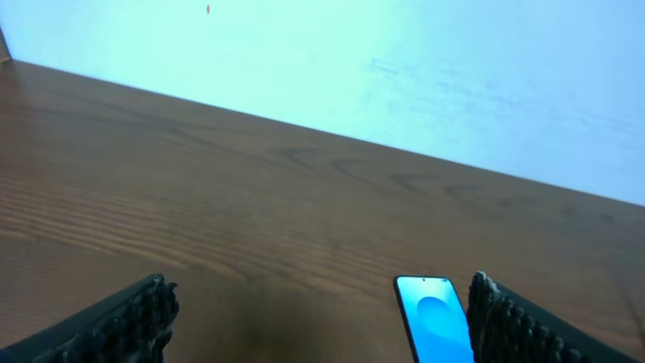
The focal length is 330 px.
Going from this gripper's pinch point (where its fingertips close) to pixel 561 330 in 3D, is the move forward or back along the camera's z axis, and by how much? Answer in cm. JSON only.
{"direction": "back", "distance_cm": 2.8}

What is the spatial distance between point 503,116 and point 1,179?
2.435 feet

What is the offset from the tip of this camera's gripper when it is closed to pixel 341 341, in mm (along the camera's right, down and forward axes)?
(17, 124, 227)

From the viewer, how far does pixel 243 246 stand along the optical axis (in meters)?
0.383

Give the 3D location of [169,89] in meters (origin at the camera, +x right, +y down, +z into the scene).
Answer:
(-0.285, -0.169, 0.597)

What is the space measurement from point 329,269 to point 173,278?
6.60 inches

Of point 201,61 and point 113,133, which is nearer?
point 113,133

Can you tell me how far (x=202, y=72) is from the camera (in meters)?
0.574

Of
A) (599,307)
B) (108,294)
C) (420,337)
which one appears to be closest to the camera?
(108,294)

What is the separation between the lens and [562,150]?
62.9 centimetres

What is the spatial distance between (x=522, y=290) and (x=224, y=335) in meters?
0.375

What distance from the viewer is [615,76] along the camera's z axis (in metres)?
0.538

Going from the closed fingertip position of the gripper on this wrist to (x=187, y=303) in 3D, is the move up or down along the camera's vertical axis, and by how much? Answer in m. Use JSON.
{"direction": "down", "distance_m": 0.084}

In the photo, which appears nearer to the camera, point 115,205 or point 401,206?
point 115,205

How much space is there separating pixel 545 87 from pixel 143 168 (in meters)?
0.651

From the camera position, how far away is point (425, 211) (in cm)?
51.1

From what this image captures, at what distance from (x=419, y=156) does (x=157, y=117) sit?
477 mm

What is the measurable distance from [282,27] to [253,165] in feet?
0.742

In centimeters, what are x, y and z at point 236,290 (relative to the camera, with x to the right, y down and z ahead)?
(-9.2, 11.3, 33.9)

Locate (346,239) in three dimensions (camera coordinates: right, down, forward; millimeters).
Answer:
(27, 75, 428)

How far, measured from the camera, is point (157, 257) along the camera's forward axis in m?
0.347

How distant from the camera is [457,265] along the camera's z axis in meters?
0.436

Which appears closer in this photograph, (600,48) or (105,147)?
(105,147)

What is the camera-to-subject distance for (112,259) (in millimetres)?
334

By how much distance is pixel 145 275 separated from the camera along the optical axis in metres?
0.329

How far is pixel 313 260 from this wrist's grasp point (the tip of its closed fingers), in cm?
30.2

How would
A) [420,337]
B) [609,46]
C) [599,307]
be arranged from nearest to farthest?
[420,337]
[599,307]
[609,46]
